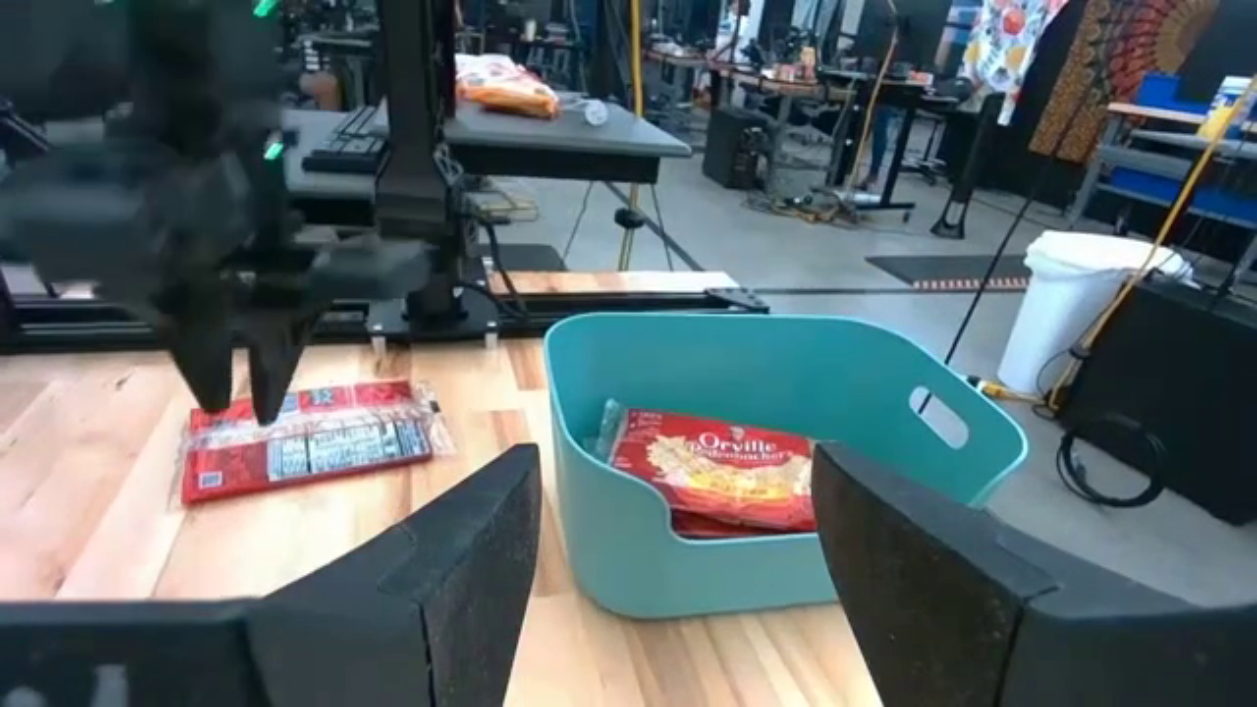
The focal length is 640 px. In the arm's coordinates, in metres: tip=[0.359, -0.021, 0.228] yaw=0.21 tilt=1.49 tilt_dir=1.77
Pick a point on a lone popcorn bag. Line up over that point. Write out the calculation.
Lone popcorn bag: pixel (305, 442)
Spot straight below the gripper: below the picture
Offset right in the picture ≈ -0.222 m
Offset up in the picture ≈ 0.299 m
Picture right, in the arm's axes = (cos(yaw), sin(yaw)) = (cos(0.21), sin(0.21)) = (0.978, 0.208)
Picture up, in the arm's axes = (-sin(yaw), cos(yaw)) = (-0.208, 0.978)
Move = offset right * picture right + offset up * picture up = -0.222 * (0.978, 0.208) + 0.299 * (-0.208, 0.978) = (-0.279, 0.246) m
New position = tip + move = (0.359, -0.021) + (-0.279, 0.246) = (0.080, 0.225) m
Length of the move = sqrt((-0.279)^2 + 0.246^2) = 0.372 m
Lined up to begin with (within 0.02 m)? 0.372 >= 0.02, so no
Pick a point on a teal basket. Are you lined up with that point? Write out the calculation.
Teal basket: pixel (737, 576)
Spot straight below the gripper: below the picture
Offset right in the picture ≈ 0.074 m
Offset up in the picture ≈ 0.173 m
Picture right, in the arm's axes = (cos(yaw), sin(yaw)) = (cos(0.21), sin(0.21)) = (0.978, 0.208)
Picture up, in the arm's axes = (-sin(yaw), cos(yaw)) = (-0.208, 0.978)
Move = offset right * picture right + offset up * picture up = 0.074 * (0.978, 0.208) + 0.173 * (-0.208, 0.978) = (0.036, 0.185) m
New position = tip + move = (0.359, -0.021) + (0.036, 0.185) = (0.395, 0.164) m
Length of the move = sqrt(0.036^2 + 0.185^2) = 0.188 m
Lined up (within 0.02 m)? 0.188 >= 0.02, so no
